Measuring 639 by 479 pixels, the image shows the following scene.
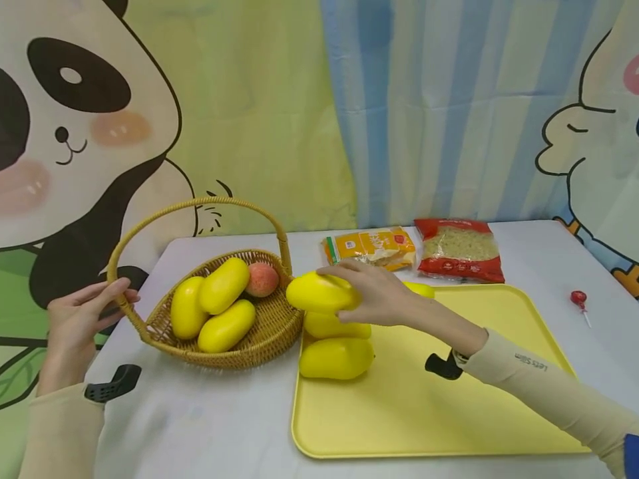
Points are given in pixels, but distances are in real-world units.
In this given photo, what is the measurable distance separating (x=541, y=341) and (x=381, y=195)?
0.438 m

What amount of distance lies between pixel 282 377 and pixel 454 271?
39.2 centimetres

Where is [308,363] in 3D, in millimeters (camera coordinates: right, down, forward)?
(-16, 210, 478)

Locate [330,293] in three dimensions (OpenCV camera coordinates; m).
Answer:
(0.015, 0.083, 0.429)

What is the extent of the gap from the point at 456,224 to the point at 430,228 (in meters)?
0.059

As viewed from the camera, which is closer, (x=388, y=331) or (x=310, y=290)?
(x=310, y=290)

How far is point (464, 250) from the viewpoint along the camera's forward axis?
2.092 ft

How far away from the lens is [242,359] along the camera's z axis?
485 mm

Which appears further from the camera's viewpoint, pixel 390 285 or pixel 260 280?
pixel 260 280

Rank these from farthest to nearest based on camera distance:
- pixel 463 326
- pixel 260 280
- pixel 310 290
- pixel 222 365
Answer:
pixel 260 280
pixel 222 365
pixel 310 290
pixel 463 326

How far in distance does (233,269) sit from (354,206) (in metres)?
0.336

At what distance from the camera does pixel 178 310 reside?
0.560 metres

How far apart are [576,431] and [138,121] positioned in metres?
0.817

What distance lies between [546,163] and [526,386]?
0.615m

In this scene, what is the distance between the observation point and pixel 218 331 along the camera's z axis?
20.71 inches

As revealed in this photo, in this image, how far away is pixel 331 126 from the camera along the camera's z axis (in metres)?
0.621

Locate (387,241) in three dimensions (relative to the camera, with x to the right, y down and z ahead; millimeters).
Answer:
(152, 6, 681)

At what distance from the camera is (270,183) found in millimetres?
724

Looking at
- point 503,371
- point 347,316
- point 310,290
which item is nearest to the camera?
point 503,371

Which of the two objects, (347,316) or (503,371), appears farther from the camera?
(347,316)

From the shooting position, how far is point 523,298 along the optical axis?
0.549m

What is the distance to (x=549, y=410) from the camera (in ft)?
0.942

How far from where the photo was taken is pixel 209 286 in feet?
1.778
